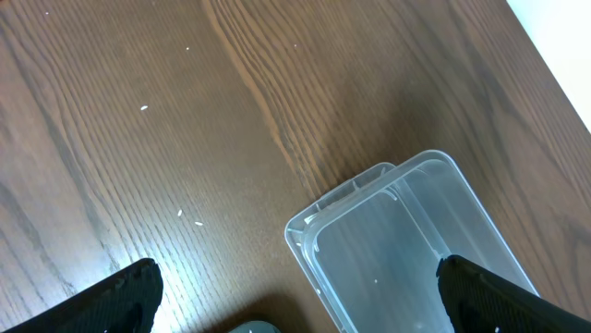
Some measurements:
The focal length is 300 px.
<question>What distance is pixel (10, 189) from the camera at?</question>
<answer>282mm</answer>
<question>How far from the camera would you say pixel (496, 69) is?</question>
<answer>378mm</answer>
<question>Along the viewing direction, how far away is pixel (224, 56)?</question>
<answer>329mm</answer>
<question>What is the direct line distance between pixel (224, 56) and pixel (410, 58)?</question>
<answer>219mm</answer>
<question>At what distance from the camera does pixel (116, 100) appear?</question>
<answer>307mm</answer>
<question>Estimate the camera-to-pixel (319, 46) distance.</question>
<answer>347mm</answer>
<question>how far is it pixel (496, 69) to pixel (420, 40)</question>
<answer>107mm</answer>
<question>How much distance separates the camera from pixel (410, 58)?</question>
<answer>361mm</answer>
